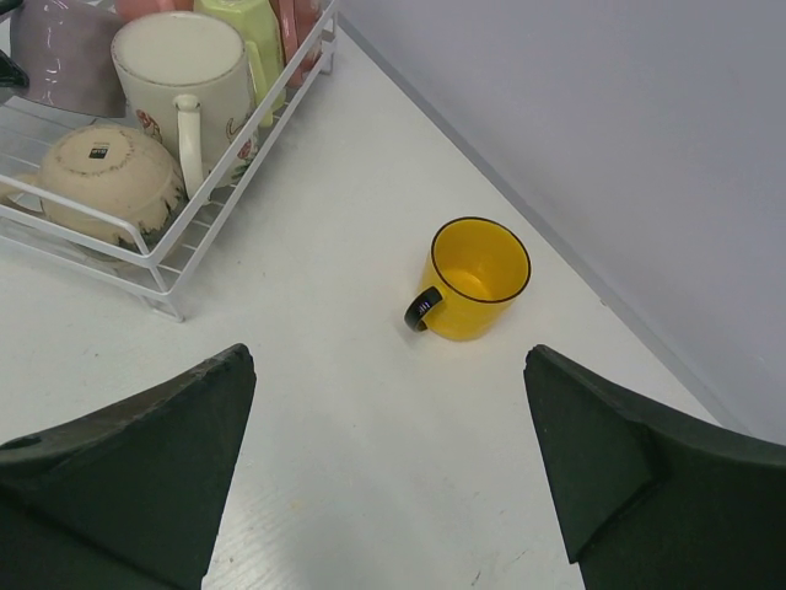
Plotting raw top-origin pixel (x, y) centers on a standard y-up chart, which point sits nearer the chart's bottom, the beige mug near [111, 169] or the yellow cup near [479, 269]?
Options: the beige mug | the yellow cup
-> the beige mug
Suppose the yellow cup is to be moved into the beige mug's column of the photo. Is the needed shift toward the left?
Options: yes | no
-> yes
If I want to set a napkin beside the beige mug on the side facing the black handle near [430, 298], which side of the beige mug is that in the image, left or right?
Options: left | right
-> right
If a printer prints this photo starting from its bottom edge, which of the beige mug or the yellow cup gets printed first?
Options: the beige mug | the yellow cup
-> the yellow cup
